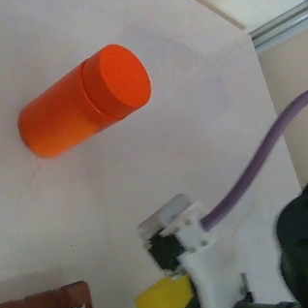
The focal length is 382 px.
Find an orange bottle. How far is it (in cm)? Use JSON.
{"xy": [85, 114], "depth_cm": 27.1}
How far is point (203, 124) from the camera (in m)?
0.538
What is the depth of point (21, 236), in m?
0.285
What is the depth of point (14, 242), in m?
0.279
